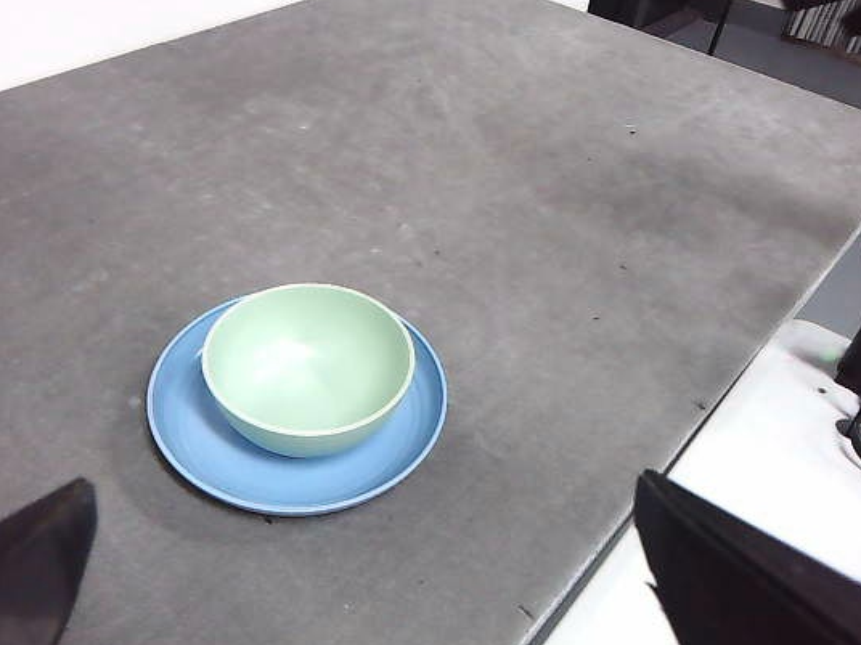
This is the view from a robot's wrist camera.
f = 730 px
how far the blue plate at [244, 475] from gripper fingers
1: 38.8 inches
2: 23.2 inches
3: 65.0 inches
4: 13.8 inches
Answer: 4
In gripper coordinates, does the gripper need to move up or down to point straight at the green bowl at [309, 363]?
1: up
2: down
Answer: 2
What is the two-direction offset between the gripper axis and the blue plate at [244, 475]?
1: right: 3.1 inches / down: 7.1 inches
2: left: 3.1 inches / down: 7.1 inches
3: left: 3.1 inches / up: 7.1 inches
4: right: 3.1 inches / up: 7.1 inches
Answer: 2
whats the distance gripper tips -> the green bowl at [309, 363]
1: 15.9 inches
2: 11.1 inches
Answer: 1
